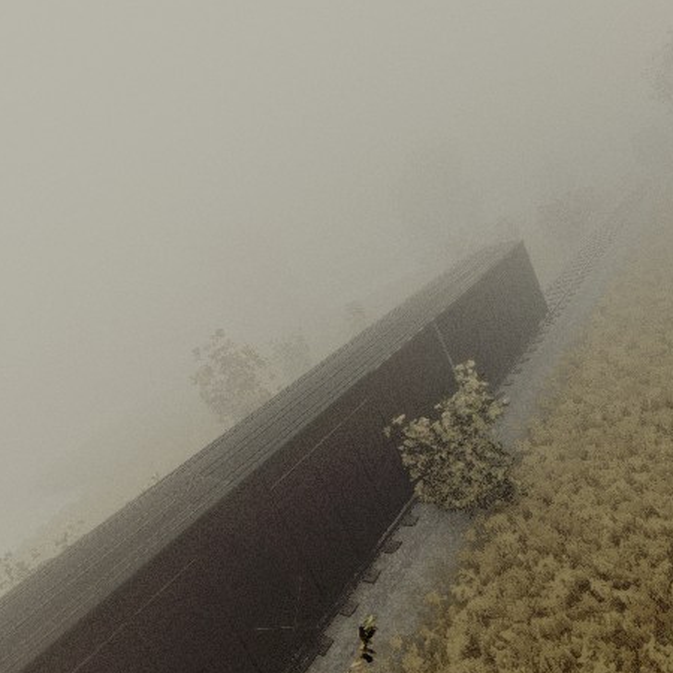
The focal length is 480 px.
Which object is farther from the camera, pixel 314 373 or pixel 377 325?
pixel 377 325

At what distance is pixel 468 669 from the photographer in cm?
986

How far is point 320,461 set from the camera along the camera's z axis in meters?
11.4

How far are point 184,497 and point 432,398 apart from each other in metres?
7.92

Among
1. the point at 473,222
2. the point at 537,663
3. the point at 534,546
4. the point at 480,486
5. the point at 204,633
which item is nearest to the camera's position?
the point at 204,633

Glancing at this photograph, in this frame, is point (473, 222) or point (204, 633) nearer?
point (204, 633)

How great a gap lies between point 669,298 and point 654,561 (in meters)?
15.6

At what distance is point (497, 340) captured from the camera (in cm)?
1846

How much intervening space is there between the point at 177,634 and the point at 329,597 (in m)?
3.56

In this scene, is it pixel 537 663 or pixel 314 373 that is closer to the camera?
pixel 537 663

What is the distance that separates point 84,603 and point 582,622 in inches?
358

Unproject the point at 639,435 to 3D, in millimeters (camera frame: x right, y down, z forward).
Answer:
(8923, 2904, 13872)

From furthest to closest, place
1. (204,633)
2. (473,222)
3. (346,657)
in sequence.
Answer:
(473,222) > (346,657) > (204,633)

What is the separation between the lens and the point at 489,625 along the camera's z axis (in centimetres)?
1077

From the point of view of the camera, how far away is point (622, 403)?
50.6ft

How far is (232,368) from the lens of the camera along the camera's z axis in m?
24.9

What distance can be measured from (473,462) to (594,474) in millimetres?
3596

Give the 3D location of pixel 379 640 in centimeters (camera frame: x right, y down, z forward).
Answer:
(99, 686, 1108)

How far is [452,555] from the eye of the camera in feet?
41.4

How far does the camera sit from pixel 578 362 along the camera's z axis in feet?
65.0

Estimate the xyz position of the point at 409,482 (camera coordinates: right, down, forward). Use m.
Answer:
(2.05, 4.03, 13.41)

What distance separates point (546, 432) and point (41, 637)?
47.9 ft
